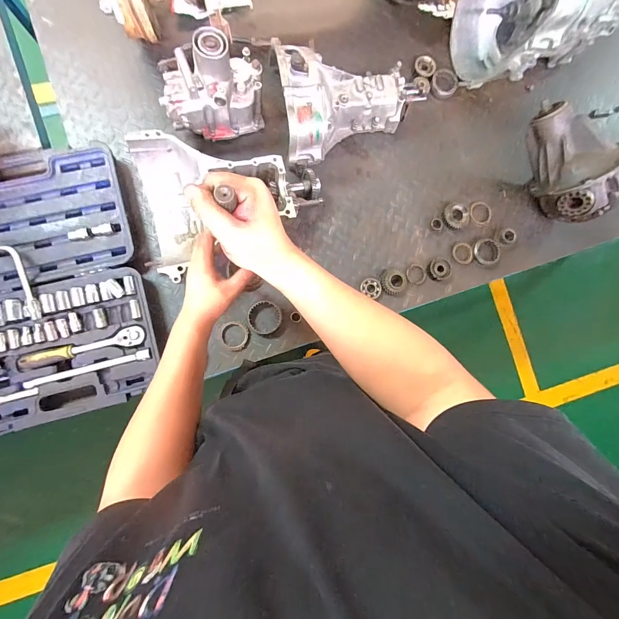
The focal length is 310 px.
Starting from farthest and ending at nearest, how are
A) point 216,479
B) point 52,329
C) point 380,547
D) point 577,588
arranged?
point 52,329 > point 216,479 > point 380,547 > point 577,588

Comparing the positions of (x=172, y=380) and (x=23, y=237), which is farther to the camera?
(x=23, y=237)

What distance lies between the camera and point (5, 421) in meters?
0.626

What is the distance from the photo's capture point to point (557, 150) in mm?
724

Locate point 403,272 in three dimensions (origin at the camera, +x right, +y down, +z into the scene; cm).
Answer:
(23.3, -9.2, 76.8)

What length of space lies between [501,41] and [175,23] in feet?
2.811

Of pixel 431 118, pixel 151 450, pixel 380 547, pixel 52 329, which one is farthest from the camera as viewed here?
pixel 431 118

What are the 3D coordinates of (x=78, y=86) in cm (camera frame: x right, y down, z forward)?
(-53.2, -51.3, 71.7)

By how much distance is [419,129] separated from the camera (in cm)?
82.8

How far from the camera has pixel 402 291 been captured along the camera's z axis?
2.500 ft

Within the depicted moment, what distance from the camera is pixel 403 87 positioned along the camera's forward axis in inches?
28.51

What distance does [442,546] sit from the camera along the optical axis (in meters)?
0.168

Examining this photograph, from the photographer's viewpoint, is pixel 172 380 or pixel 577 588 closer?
pixel 577 588

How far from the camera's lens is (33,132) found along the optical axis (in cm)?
69.6

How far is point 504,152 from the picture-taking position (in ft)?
2.829

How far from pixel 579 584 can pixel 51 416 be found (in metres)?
0.835

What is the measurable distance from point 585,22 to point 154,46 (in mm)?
1031

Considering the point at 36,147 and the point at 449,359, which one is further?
the point at 36,147

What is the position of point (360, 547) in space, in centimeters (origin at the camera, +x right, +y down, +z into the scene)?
(2.9, 13.4, 17.6)

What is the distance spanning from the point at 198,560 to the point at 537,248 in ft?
3.303

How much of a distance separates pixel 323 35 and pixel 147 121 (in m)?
0.549

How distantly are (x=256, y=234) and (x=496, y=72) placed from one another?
856 mm

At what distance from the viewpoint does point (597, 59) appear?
35.44 inches
